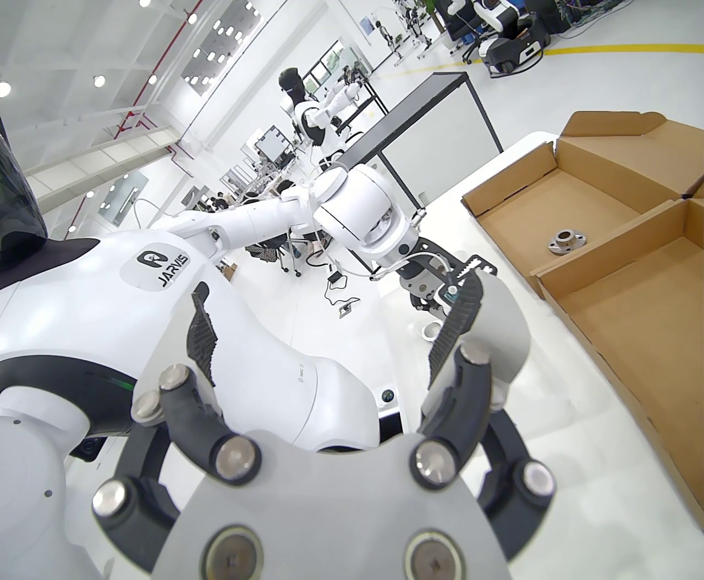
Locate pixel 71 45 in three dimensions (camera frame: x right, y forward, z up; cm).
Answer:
(-339.7, 294.6, 303.9)

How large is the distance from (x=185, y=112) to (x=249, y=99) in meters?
1.45

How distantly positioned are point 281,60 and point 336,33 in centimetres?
104.4

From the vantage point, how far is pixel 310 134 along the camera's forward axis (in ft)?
5.85

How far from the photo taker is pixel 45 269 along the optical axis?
0.30 m

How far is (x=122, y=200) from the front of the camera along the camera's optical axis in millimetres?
5223

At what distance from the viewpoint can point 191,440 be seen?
0.06 meters

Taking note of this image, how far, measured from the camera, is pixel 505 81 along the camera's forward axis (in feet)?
8.92

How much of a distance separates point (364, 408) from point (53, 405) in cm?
48.5

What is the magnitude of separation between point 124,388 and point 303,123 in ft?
6.07

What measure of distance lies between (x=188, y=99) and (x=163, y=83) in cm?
48.1

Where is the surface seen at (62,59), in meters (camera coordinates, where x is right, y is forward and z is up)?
(-3.521, 2.959, 2.872)

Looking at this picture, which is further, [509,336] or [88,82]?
[88,82]

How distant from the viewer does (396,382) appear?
1.706 feet

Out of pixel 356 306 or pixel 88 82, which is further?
pixel 88 82

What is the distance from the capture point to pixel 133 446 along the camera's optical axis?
2.55 inches

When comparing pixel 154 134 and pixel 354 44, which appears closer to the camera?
pixel 354 44

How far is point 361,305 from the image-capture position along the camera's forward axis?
208.9 cm

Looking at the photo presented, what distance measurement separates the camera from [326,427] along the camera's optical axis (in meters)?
0.46

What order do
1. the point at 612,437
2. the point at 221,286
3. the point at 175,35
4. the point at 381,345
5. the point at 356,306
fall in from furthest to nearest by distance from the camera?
the point at 175,35 → the point at 356,306 → the point at 381,345 → the point at 221,286 → the point at 612,437

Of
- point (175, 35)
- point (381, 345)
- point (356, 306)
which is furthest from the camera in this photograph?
point (175, 35)

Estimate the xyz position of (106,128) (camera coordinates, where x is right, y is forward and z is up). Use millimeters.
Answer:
(-4353, 4718, 2900)

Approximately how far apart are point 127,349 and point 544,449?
0.51 meters
